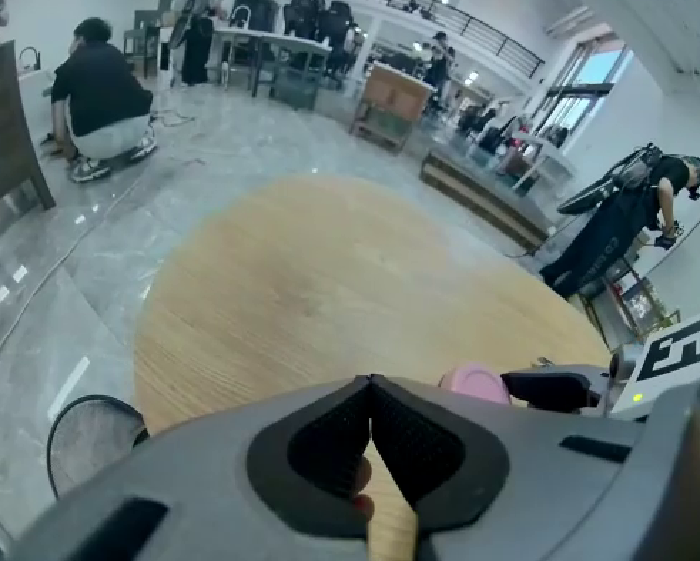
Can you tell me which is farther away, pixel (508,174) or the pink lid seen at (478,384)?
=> Pixel (508,174).
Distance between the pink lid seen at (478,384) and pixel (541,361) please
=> 0.181 m.
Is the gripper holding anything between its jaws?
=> No, the tips of the black jaws are closed together with no object visible between them.
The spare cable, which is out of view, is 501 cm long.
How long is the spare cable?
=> The spare cable is 501 cm long.
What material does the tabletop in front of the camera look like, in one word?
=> Wood
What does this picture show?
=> A wide-angle view from a gripper over a round wooden table in a bright indoor space, with a person crouching on the left and another standing on the right.
